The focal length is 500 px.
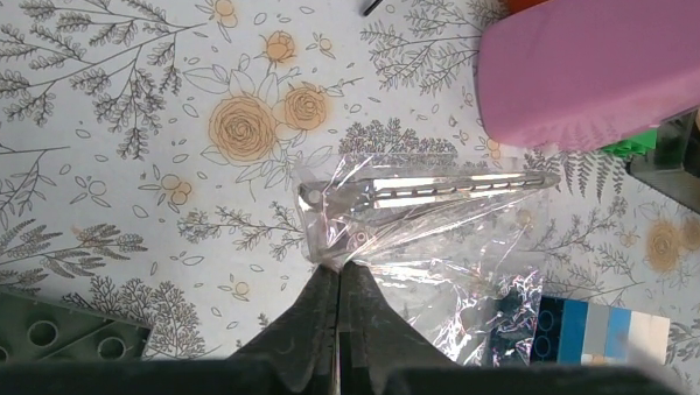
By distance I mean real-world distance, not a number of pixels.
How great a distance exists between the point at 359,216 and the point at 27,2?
0.230 metres

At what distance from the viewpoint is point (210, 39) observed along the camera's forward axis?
11.48 inches

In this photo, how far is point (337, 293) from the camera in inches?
4.46

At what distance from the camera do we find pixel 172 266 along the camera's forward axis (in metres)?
0.276

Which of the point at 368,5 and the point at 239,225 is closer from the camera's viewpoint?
the point at 239,225

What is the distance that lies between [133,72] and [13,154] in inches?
2.86

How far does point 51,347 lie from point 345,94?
0.215 meters

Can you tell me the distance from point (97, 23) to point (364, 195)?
8.34 inches

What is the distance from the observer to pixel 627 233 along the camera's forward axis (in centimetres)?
41.1

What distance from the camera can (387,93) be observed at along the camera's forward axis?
13.13 inches

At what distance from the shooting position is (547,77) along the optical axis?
311mm

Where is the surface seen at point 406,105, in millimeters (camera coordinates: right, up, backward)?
(38, 61, -338)

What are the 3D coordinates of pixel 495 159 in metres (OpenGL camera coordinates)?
(0.105, 0.028, -0.363)

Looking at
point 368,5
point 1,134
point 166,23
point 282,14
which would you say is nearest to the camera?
point 1,134

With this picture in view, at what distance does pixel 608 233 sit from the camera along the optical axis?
403 millimetres

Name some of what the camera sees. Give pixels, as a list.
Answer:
- clear wrapper (418, 209)

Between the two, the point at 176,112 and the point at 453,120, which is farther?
the point at 453,120

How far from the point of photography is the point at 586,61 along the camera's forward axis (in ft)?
0.953
